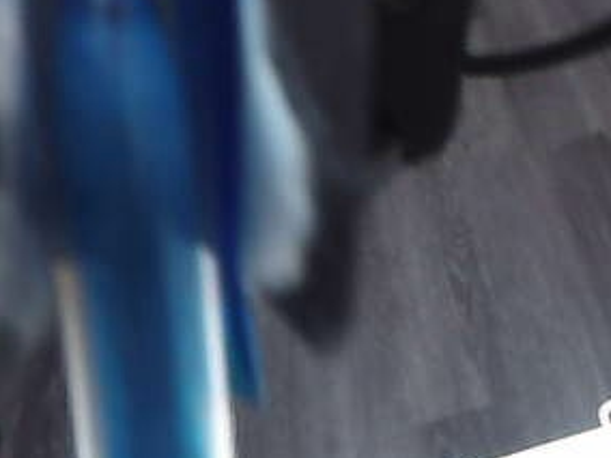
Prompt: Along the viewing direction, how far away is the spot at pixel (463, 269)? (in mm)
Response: 1648 mm

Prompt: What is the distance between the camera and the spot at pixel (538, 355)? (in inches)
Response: 57.5 in

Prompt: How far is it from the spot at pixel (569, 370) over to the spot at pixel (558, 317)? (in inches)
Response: 4.2 in

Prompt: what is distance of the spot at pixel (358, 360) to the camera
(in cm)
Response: 158.7 cm

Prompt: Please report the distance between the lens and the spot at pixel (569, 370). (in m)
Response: 1.419 m

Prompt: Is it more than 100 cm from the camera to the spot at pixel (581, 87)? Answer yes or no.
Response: Yes

